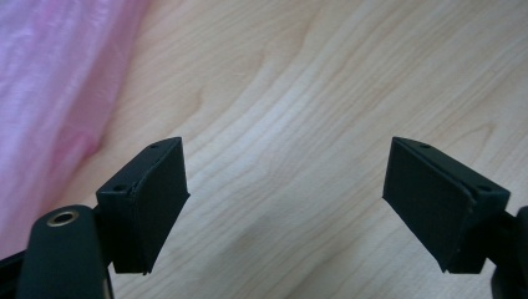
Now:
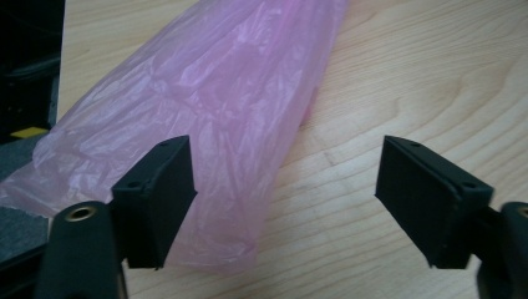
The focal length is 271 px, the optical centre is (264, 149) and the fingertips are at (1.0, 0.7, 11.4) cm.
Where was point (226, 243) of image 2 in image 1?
out of view
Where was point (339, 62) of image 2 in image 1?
[145, 64]
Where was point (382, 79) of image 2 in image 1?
[188, 69]
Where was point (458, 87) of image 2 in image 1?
[261, 58]
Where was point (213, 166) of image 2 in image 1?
out of view
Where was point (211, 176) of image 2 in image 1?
out of view
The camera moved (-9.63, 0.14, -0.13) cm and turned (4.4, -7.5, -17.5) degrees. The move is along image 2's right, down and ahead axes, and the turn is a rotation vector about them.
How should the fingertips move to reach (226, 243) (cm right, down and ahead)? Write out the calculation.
Match in image 1: out of view, so can't triangulate
Estimated depth ≈ 13.3 cm
Right of the camera = (x - centre x) · depth / focal length = (226 - 264) · 13.3 / 271 = -1.9 cm
Down from the camera = (y - centre y) · depth / focal length = (243 - 149) · 13.3 / 271 = 4.6 cm
Offset = (right, down, depth) - fingertips = (-1.9, 4.6, 13.3) - (1.0, 0.7, 11.4) = (-2.9, 3.9, 1.9) cm
Between the fingers? no
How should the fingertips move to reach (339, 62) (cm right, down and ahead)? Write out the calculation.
Match in image 1: (145, 64)
Lens distortion: small
Corrected for the turn = (145, 64) rotated by (-4.4, 7.5, 17.5) degrees = (213, 65)
Parallax in x = 213 - 339 = -126 px
Pixels from centre = 213 - 264 = -51 px
Depth = (focal length · move right - pixels from centre · move ahead) / parallax = (271 · (-9.63) - (-51) · (-0.13)) / (-126) = (-2609.73 - 6.63) / (-126) = -2616.36 / (-126) = 20.8 cm
Right of the camera = (x - centre x) · depth / focal length = (339 - 264) · 20.8 / 271 = 5.8 cm
Down from the camera = (y - centre y) · depth / focal length = (62 - 149) · 20.8 / 271 = -6.7 cm
Offset = (right, down, depth) - fingertips = (5.8, -6.7, 20.8) - (1.0, 0.7, 11.4) = (4.8, -7.4, 9.4) cm
Between the fingers? no
